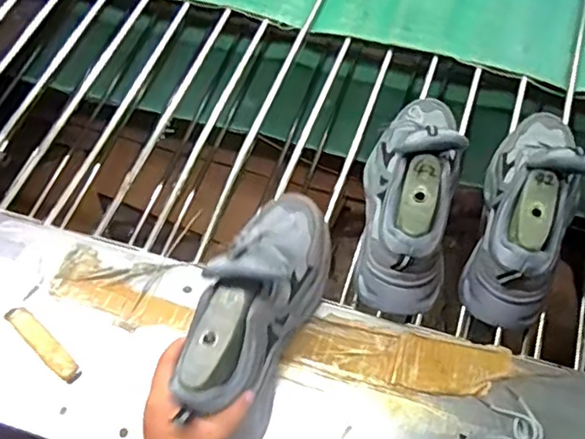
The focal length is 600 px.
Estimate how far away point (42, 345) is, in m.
0.670
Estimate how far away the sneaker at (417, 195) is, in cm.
72.9
